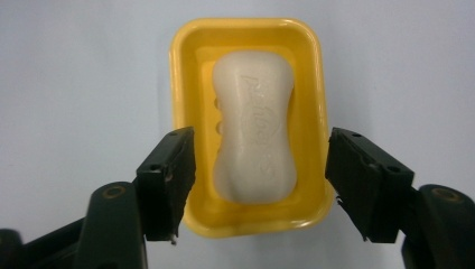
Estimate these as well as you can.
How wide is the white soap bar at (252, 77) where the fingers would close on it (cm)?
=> 4.0 cm
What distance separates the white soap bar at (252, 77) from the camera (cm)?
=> 13.9 cm
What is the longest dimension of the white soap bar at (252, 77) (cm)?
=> 8.9 cm
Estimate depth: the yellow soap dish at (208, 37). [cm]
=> 15.2 cm
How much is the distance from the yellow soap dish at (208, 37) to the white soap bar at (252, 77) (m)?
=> 0.041 m
